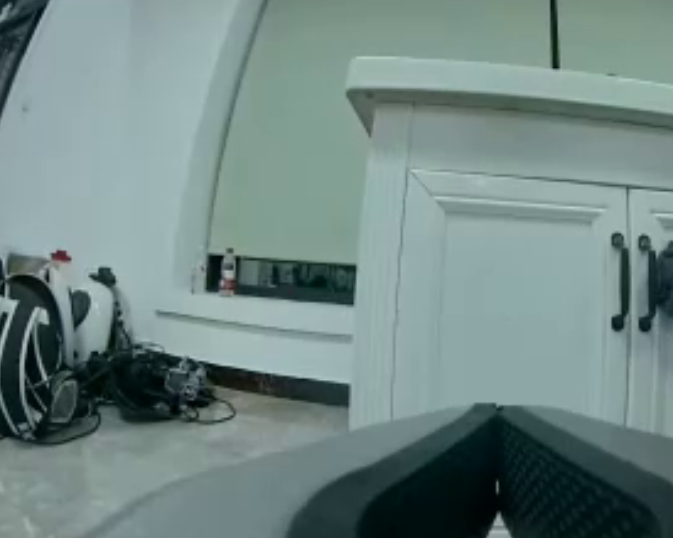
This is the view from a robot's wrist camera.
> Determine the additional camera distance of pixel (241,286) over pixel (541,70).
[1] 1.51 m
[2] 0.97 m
1
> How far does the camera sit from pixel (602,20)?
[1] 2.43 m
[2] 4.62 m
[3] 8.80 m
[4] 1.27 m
4
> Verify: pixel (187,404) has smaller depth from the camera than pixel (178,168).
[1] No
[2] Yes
2
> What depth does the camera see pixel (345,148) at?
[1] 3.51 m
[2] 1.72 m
2
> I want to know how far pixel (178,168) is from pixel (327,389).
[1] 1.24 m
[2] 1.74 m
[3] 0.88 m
1
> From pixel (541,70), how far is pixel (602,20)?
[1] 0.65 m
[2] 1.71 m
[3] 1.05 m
2
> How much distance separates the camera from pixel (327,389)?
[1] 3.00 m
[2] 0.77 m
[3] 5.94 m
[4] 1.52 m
4
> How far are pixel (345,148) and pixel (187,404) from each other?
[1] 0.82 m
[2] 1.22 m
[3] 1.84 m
2
